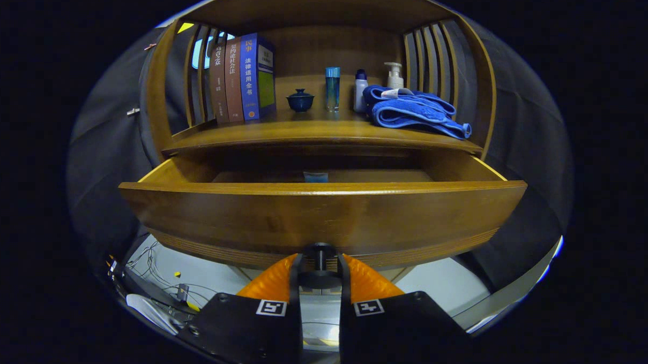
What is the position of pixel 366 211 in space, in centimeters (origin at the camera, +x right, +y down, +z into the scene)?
(2.8, 2.2, 11.1)

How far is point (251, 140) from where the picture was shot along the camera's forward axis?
19.4 centimetres

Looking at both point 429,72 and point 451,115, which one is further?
point 429,72

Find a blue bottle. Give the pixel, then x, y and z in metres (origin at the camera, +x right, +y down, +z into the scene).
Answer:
(332,89), at (0.022, -0.263, 0.376)

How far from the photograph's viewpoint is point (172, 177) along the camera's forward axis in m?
0.20

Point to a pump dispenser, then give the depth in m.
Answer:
(394, 75), 0.358 m

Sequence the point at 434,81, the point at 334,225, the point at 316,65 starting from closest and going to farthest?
the point at 334,225
the point at 434,81
the point at 316,65

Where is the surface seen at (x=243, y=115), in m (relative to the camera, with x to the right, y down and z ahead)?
(-0.181, -0.173, 0.339)

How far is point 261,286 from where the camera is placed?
0.265ft

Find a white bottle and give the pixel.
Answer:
[359,90]

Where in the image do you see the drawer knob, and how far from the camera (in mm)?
[319, 251], 123 mm

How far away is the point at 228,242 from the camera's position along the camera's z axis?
0.13m

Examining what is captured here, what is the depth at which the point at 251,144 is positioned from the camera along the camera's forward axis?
0.20 meters

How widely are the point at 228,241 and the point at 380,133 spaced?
0.23 meters

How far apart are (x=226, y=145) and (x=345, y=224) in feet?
0.59

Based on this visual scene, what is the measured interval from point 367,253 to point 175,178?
0.961 ft

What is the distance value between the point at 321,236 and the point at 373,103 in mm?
258

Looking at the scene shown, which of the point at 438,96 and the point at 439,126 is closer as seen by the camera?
the point at 439,126

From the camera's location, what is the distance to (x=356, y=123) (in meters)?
0.27

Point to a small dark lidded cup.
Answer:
(300, 100)

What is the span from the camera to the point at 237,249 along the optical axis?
137 millimetres

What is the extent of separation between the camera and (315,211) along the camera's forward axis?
4.34 inches
